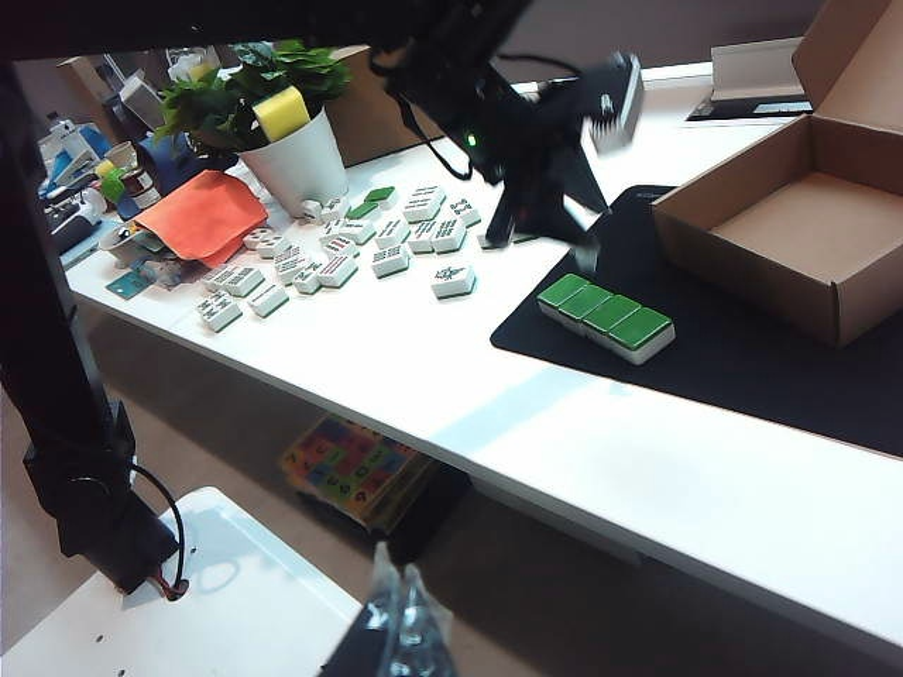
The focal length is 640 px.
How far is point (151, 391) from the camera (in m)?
2.37
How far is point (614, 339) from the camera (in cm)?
53.6
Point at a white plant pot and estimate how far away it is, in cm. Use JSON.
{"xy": [299, 168], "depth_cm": 104.2}
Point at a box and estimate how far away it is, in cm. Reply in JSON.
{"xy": [792, 224], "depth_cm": 59.2}
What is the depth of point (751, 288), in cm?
52.2
